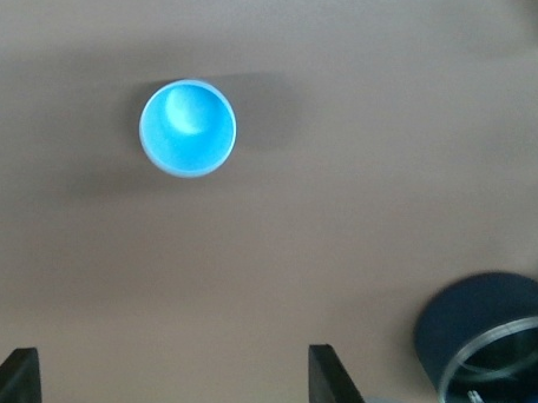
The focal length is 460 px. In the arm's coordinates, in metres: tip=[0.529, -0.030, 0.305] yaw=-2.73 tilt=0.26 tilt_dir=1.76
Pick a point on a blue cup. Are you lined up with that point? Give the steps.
Blue cup: at (188, 124)
Where the gripper would land: (208, 140)
Offset right in the picture ≈ -0.020 m
Offset up in the picture ≈ 0.011 m
Picture right, in the arm's axes = (cos(yaw), sin(yaw)) = (cos(-2.73), sin(-2.73)) = (-0.916, -0.400)
Picture up, in the arm's axes = (-sin(yaw), cos(yaw)) = (0.400, -0.916)
Move = offset right × picture right + offset up × picture up = -0.020 × (-0.916, -0.400) + 0.011 × (0.400, -0.916) = (0.023, -0.002) m
Goal = tip + move = (0.529, -0.030) + (0.023, -0.002) = (0.552, -0.032) m
Distance to move = √(0.023² + (-0.002)²) = 0.023 m
Lined up (within 0.02 m)? 0.023 ≥ 0.02, so no
